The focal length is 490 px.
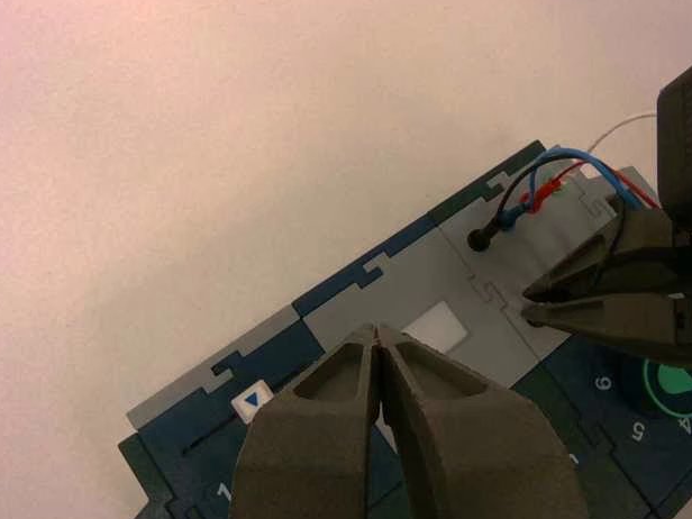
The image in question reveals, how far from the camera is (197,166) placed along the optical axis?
1.216 feet

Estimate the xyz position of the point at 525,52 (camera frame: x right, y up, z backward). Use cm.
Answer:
(16.7, 19.4, -45.3)

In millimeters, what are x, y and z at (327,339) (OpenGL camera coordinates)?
(-10, -44, -264)

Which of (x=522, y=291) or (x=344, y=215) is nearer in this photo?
(x=522, y=291)

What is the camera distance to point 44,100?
36.6 centimetres

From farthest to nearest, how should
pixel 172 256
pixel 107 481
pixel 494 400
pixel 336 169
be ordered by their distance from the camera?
pixel 336 169
pixel 172 256
pixel 107 481
pixel 494 400

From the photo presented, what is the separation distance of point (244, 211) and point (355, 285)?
0.438 ft

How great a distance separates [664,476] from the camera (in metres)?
0.27

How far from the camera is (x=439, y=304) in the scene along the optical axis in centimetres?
28.0

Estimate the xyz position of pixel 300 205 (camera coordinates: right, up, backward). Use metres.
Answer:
(-0.035, 0.042, -0.376)

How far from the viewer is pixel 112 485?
304 mm

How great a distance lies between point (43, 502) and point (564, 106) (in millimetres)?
505

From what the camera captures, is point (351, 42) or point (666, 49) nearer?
point (351, 42)

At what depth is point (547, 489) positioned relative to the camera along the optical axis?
7.0 cm

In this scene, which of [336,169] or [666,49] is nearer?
[336,169]

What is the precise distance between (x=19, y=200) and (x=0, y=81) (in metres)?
0.10

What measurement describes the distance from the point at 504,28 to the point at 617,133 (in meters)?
0.14

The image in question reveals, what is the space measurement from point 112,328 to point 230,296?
3.21 inches

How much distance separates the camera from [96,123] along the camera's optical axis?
0.37m

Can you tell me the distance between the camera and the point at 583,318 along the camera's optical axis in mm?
219

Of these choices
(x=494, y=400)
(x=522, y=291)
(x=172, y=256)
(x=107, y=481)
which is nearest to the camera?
(x=494, y=400)

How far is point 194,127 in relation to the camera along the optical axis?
379mm

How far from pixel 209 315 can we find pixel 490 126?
0.926ft
